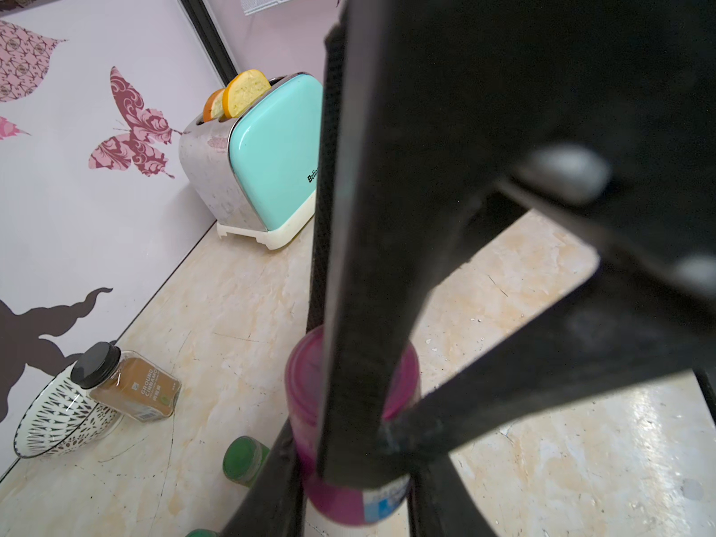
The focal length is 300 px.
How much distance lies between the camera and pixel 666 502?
0.208 metres

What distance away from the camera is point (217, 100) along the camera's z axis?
1.511 ft

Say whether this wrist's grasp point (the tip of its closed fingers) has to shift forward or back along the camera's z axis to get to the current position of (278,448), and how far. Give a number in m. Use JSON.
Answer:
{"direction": "back", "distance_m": 0.024}

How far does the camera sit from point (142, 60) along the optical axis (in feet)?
1.794

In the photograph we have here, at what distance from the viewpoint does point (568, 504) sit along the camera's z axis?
22.1 cm

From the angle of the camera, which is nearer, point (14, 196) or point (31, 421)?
point (31, 421)

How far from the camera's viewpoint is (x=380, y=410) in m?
0.050

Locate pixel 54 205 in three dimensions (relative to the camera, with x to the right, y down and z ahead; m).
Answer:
(-0.465, -0.091, 0.446)

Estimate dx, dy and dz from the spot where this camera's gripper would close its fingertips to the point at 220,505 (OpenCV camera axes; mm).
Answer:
(-127, 160, 188)

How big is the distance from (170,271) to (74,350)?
7.52 inches

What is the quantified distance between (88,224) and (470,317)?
1.972ft

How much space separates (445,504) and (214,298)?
1.608ft

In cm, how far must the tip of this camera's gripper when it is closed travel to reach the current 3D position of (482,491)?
20.6

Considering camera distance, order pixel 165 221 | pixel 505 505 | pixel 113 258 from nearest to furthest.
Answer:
pixel 505 505, pixel 113 258, pixel 165 221

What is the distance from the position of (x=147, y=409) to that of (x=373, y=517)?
373 mm

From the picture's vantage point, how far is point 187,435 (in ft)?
1.116

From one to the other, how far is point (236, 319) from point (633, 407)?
440 millimetres

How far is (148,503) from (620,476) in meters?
0.414

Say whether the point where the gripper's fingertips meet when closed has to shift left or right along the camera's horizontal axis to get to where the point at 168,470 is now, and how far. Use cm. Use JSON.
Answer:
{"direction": "left", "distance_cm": 19.9}

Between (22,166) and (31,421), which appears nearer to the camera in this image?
(31,421)

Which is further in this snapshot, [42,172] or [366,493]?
[42,172]

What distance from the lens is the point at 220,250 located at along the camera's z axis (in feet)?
1.879

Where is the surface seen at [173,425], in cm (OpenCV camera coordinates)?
(-21.6, 17.2, 35.5)

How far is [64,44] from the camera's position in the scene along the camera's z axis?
1.456 ft

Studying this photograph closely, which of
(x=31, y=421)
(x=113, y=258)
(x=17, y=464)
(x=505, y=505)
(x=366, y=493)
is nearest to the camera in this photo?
(x=366, y=493)

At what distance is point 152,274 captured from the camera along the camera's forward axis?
0.577 metres

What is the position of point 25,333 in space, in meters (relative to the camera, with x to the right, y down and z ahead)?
(-0.478, 0.087, 0.424)
